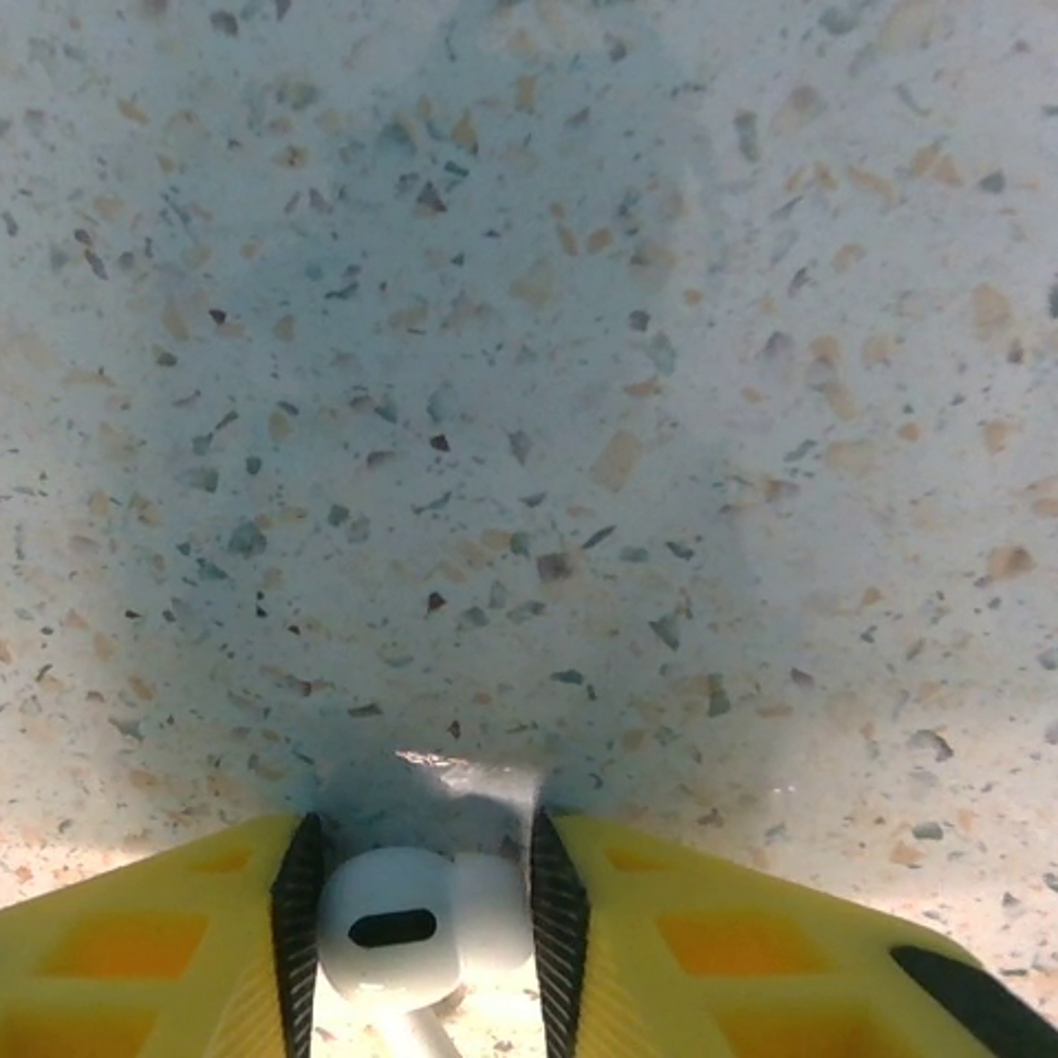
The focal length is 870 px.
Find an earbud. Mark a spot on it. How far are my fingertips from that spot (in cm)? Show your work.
Where the fingertips would meet: pixel (425, 858), depth ≈ 9.3 cm
Earbud: pixel (395, 926), depth ≈ 8.2 cm
Ahead = object depth - fingertip depth = 8.2 - 9.3 = -1.1 cm
Right of the fingertips ≈ -0.3 cm
Down from the fingertips ≈ 0.2 cm
Straight-line distance = √(ahead² + right² + down²) = √((-1.1)² + (-0.3)² + 0.2²) = 1.2 cm
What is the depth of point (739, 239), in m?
0.070
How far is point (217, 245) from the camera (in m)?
0.073
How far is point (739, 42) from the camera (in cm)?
6.5
